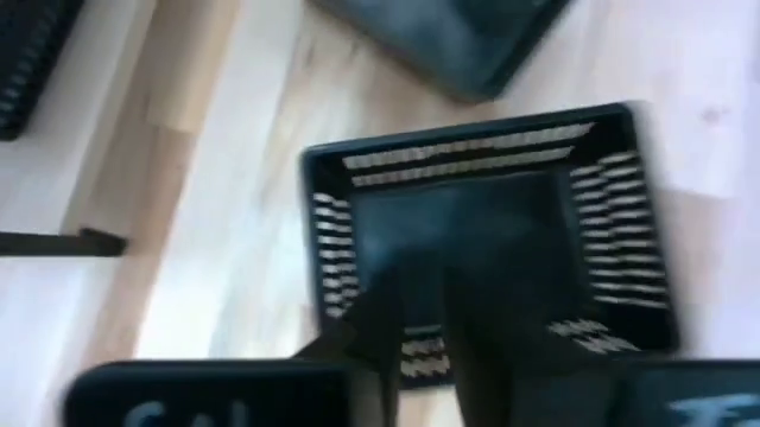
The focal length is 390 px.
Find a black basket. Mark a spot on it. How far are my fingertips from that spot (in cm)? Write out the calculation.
Where the fingertips would meet: pixel (419, 284), depth ≈ 11.0 cm
Black basket: pixel (507, 199), depth ≈ 22.0 cm
Forward = object depth - fingertip depth = 22.0 - 11.0 = 11.0 cm
Right of the fingertips ≈ 6.1 cm
Down from the fingertips ≈ -2.9 cm
Straight-line distance = √(forward² + right² + down²) = √(11.0² + 6.1² + (-2.9)²) = 12.9 cm
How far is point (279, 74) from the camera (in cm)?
23.7
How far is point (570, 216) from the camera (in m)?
0.216
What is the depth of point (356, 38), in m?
0.236
